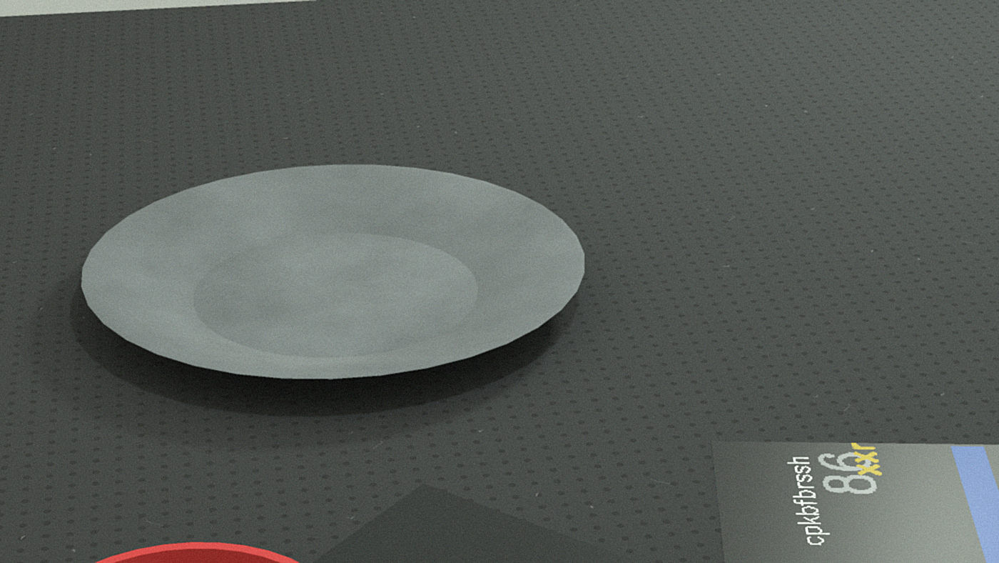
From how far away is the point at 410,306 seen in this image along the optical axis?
0.928 metres

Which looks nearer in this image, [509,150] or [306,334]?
[306,334]

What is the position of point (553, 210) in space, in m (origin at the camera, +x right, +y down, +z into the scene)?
(0.025, -0.033, 1.028)

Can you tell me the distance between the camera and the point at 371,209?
1006 mm

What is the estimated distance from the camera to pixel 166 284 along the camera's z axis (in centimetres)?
93.9

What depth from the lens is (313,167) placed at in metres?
1.028

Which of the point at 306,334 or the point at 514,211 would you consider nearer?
the point at 306,334

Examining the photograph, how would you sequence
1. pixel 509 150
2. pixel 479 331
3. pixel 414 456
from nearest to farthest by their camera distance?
pixel 414 456
pixel 479 331
pixel 509 150

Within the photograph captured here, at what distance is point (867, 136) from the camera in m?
1.110

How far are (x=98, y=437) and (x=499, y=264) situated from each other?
205 millimetres

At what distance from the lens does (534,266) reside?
942 mm

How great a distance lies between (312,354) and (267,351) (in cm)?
1.9

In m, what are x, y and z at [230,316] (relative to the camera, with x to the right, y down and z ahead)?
(-0.113, 0.015, 0.920)

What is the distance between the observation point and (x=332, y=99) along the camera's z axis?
116.0cm

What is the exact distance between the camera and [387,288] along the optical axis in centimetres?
94.4

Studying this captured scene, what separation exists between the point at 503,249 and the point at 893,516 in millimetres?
249

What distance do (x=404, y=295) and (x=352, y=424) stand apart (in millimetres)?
106
